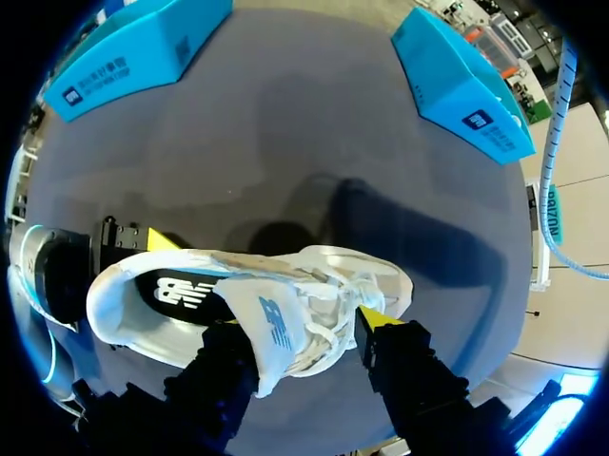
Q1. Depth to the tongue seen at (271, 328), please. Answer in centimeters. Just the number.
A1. 8.8

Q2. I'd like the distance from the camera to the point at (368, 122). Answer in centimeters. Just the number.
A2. 24.9

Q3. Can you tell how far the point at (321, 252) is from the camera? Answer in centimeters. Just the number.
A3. 18.9

